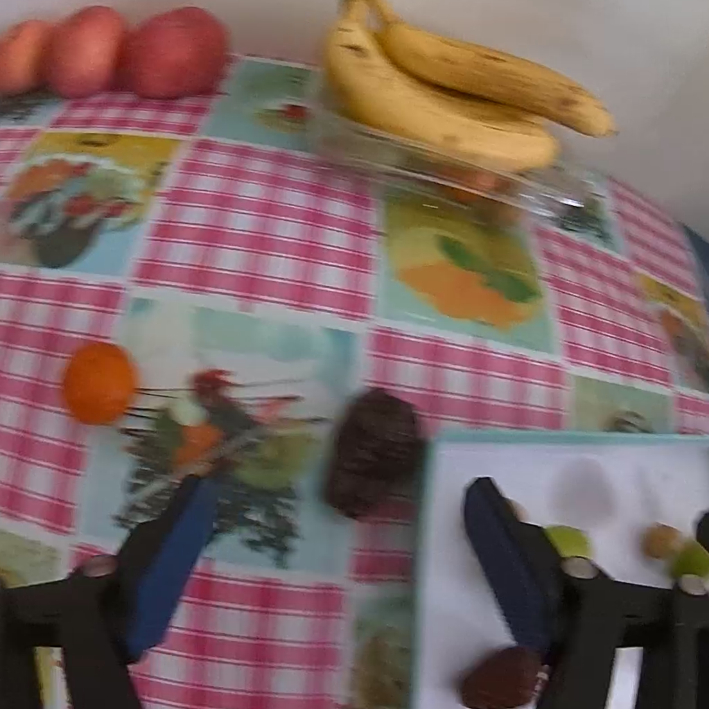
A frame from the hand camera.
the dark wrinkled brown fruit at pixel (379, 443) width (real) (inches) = 1.4
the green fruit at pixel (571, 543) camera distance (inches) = 6.2
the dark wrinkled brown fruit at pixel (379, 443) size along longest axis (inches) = 2.1
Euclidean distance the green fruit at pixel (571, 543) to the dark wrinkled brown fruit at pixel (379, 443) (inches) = 4.0
